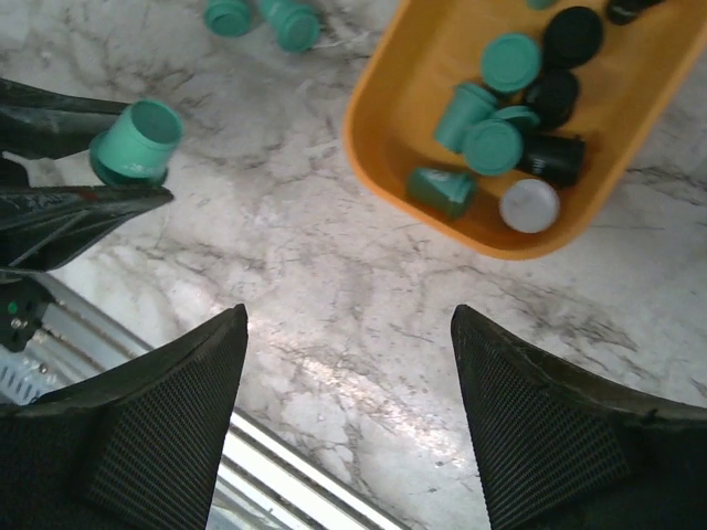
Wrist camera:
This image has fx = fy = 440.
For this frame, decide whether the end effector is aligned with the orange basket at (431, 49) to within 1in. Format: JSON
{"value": false}

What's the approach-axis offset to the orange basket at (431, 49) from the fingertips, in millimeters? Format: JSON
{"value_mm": 249}

